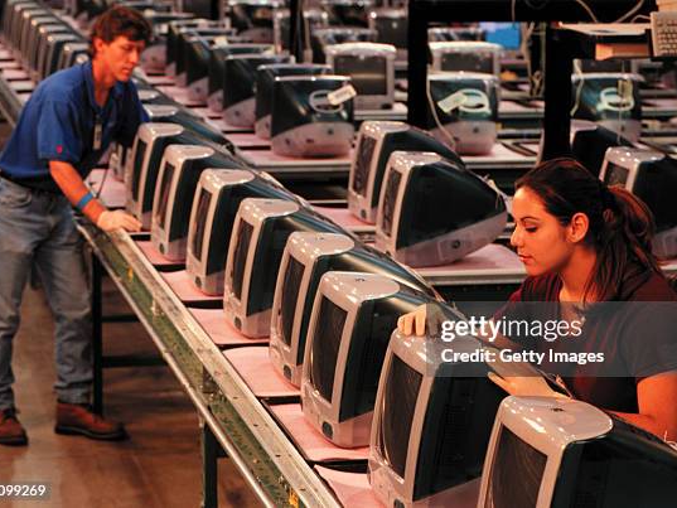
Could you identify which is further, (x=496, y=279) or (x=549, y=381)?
(x=496, y=279)

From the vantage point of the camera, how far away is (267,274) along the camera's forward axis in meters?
4.54

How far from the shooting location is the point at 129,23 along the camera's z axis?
5.62m

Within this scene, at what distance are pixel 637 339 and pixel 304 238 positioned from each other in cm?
126

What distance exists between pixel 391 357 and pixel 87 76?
2711 mm

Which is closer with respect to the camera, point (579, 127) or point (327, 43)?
point (579, 127)

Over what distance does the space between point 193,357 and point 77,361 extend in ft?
5.62

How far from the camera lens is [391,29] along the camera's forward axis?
39.7 ft

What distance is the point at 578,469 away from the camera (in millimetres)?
2551

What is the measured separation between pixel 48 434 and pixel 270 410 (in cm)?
243

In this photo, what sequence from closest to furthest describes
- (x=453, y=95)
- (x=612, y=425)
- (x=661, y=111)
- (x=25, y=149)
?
(x=612, y=425) < (x=25, y=149) < (x=453, y=95) < (x=661, y=111)

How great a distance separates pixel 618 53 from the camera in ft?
17.9

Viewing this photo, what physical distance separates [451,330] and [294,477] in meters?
0.47

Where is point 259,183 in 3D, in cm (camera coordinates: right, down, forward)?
(-23, -21, 507)

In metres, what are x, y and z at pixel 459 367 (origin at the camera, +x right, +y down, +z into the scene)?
(0.22, 0.20, 3.09)

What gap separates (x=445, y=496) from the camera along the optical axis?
3135 mm

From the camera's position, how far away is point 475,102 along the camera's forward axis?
7.45 m

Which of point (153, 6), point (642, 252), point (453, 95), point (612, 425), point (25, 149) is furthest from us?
point (153, 6)

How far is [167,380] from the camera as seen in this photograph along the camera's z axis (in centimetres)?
689

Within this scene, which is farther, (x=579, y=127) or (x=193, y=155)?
(x=579, y=127)

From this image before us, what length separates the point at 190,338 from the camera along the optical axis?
14.8 ft

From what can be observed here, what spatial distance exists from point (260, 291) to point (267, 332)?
0.11 meters

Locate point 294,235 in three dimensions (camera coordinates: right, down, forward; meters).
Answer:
(-0.11, -0.05, 4.25)
